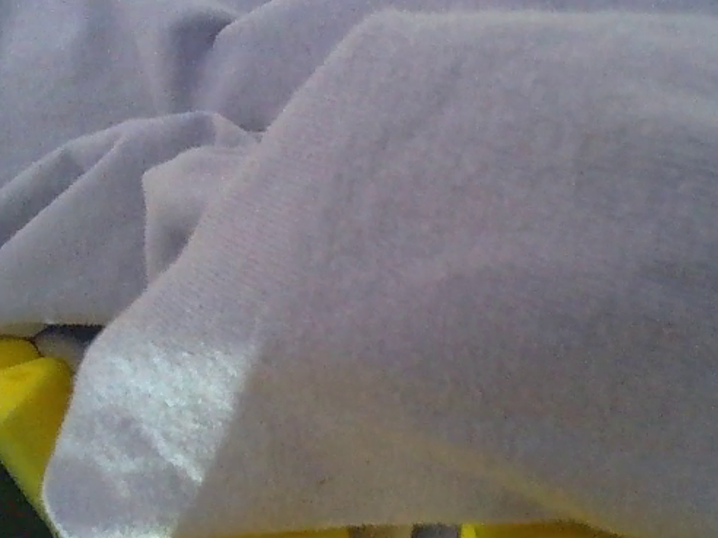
Q1. Which is the far one, point <394, 274> or point <28, 321>?
A1. point <28, 321>

Q2. Could you check if point <82, 277> is closer to the camera than 18 cm? Return a boolean.
A2. true

Q3. Range to point <298, 474>, in cm?
A3. 7.2 cm

Q4. Check whether the distance from the camera to point <158, 296> exceeds 20 cm. Return a boolean.
A4. false

